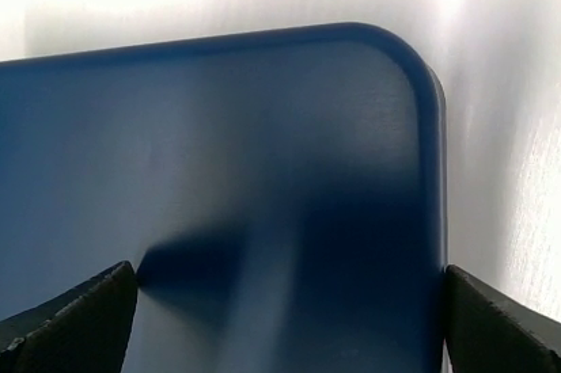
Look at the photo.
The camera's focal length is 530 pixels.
tool tip to the blue box at [200, 205] = 0.032 meters.
